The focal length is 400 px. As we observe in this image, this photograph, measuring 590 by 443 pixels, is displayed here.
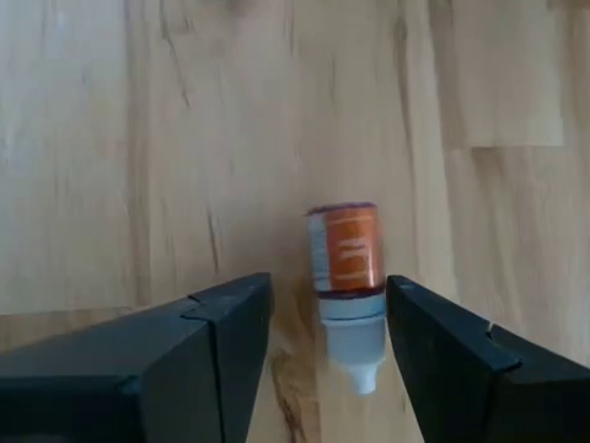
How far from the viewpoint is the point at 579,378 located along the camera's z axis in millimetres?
44

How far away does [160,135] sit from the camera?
0.114 m

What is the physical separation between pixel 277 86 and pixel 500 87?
0.074 meters

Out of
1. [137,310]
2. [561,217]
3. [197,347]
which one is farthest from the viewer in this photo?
[561,217]

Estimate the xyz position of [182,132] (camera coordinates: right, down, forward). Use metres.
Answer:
(-0.032, -0.026, 0.115)

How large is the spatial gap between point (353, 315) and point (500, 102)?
8.7cm

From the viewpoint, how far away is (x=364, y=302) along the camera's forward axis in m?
0.104

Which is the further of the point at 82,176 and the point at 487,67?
the point at 487,67

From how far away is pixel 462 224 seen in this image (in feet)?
0.407

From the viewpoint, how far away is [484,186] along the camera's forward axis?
0.127 m

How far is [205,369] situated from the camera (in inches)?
2.42

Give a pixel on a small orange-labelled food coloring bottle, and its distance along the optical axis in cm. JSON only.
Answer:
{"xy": [344, 282], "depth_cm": 10.4}

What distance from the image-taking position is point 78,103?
0.367 feet

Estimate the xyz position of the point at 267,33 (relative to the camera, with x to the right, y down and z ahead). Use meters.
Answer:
(-0.009, -0.057, 0.123)

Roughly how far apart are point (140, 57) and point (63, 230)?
5.4cm

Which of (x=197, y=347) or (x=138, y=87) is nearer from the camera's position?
(x=197, y=347)

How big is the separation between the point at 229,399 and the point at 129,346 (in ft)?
0.069

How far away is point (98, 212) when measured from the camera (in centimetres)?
10.9
